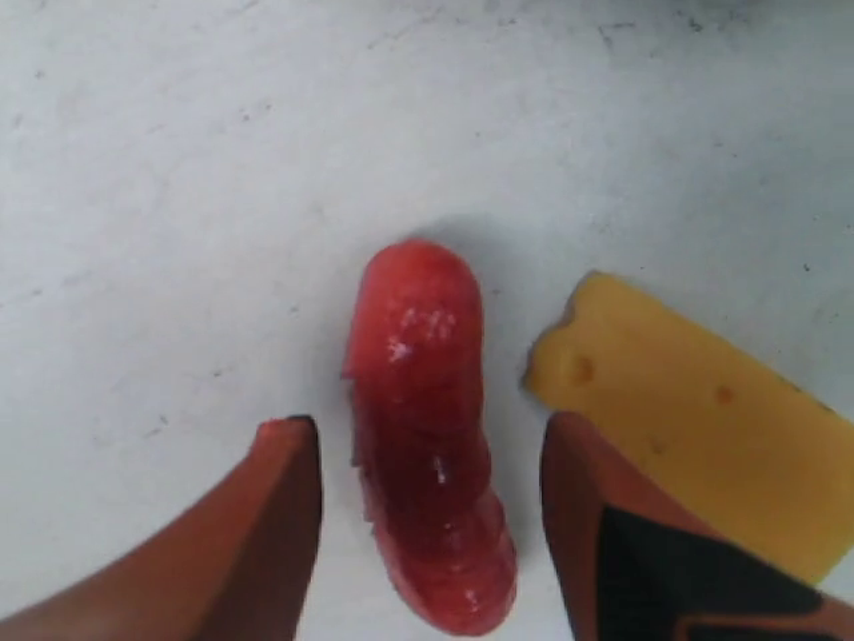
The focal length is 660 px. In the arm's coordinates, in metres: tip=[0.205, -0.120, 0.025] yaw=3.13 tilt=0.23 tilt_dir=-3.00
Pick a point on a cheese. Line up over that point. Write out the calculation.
Cheese: pixel (701, 421)
Where the gripper would land: (425, 444)
Offset right in the picture ≈ 0.055 m
Offset up in the picture ≈ 0.003 m
Picture right, in the arm's axes = (cos(yaw), sin(yaw)) = (cos(3.13), sin(3.13)) = (-1.000, 0.012)
Picture up, in the arm's axes = (-sin(yaw), cos(yaw)) = (-0.012, -1.000)
Move = offset right × picture right + offset up × picture up = 0.055 × (-1.000, 0.012) + 0.003 × (-0.012, -1.000) = (-0.055, -0.002) m
New position = tip + move = (0.205, -0.120) + (-0.055, -0.002) = (0.150, -0.122) m
Distance to move = √((-0.055)² + (-0.002)²) = 0.055 m
Lined up before the move (within 0.02 m)? 0.055 ≥ 0.02, so no
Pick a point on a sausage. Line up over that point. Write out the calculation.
Sausage: pixel (420, 402)
Where the gripper would land: (425, 444)
Offset right in the picture ≈ 0.000 m
Offset up in the picture ≈ 0.009 m
Picture right, in the arm's axes = (cos(yaw), sin(yaw)) = (cos(3.13), sin(3.13)) = (-1.000, 0.012)
Picture up, in the arm's axes = (-sin(yaw), cos(yaw)) = (-0.012, -1.000)
Move = offset right × picture right + offset up × picture up = 0.000 × (-1.000, 0.012) + 0.009 × (-0.012, -1.000) = (0.000, -0.009) m
New position = tip + move = (0.205, -0.120) + (0.000, -0.009) = (0.205, -0.129) m
Distance to move = √(0.000² + (-0.009)²) = 0.009 m
Lined up before the move (within 0.02 m)? 0.009 < 0.02, so yes
